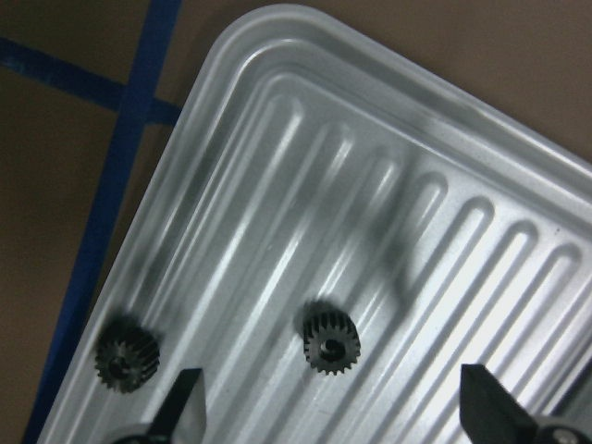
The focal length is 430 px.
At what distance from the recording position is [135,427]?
7.03 inches

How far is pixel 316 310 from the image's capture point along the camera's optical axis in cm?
16.9

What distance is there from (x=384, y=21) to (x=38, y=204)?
0.142 meters

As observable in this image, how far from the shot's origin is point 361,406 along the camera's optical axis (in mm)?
178

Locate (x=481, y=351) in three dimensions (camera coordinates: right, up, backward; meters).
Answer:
(0.074, -0.052, -0.173)

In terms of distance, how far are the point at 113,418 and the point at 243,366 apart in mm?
60

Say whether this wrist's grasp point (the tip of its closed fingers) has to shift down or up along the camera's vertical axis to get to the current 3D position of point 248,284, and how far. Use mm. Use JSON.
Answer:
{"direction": "up", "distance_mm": 33}

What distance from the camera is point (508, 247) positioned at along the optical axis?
0.536ft

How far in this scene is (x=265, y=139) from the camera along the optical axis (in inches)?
6.08

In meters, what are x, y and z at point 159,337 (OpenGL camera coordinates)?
(-0.055, -0.046, -0.171)

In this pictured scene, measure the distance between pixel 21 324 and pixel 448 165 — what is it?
0.177 metres

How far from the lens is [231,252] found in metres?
0.164

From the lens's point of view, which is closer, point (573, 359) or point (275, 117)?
point (275, 117)

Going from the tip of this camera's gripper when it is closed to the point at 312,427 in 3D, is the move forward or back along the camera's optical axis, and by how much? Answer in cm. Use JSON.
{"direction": "forward", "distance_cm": 2.0}

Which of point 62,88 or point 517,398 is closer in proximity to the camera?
point 62,88

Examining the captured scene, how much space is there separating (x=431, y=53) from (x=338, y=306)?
0.099 metres

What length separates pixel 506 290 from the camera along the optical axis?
16.7 cm

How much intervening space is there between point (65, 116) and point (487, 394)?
0.166 meters

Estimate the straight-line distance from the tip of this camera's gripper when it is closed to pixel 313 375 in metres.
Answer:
0.017

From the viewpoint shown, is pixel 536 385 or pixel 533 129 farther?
pixel 536 385

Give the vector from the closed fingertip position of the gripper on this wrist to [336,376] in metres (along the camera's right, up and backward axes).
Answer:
(0.004, -0.006, -0.015)

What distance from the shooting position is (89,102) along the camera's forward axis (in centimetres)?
15.2

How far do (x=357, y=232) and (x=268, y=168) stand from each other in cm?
4.1

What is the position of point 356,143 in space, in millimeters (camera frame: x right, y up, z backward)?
(21, 28, -155)

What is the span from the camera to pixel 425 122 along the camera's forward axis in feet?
0.502
